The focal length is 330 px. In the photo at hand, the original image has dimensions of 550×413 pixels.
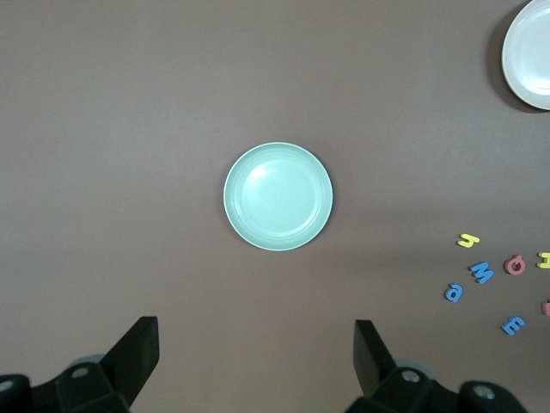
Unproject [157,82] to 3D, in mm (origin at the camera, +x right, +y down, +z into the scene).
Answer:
(-224, -239, 619)

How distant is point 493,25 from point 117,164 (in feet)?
2.418

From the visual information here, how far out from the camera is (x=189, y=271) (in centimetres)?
65.8

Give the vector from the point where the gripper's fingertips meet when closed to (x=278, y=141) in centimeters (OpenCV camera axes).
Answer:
(1.1, -19.0, 45.9)

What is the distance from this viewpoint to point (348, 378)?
673 mm

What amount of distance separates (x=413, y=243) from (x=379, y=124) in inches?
9.24

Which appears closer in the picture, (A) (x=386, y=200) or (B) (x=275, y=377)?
(A) (x=386, y=200)

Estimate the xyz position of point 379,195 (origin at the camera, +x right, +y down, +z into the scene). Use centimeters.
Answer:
(19.2, -2.7, 62.9)

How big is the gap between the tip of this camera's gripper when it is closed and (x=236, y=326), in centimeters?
53.7

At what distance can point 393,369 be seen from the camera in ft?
0.372

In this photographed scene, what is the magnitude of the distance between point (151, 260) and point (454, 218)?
0.592 m

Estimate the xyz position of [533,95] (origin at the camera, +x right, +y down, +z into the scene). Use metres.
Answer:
(0.457, -0.204, 0.591)

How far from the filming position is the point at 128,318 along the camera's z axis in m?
0.674

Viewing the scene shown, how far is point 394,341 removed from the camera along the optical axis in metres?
0.661

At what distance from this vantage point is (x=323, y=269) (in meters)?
0.649

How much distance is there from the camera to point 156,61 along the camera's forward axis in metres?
0.615

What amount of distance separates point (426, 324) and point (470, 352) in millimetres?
107

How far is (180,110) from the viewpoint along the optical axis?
0.623m

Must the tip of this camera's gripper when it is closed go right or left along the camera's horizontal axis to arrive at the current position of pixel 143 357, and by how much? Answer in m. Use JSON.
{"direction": "left", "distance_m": 0.044}

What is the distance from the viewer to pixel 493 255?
0.636 metres

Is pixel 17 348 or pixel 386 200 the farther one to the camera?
pixel 17 348

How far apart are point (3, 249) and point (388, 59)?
833 mm

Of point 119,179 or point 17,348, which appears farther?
point 17,348

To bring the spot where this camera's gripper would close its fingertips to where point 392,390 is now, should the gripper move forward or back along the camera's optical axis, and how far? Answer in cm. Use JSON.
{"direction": "back", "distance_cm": 6.6}

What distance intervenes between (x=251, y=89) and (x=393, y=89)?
260 mm
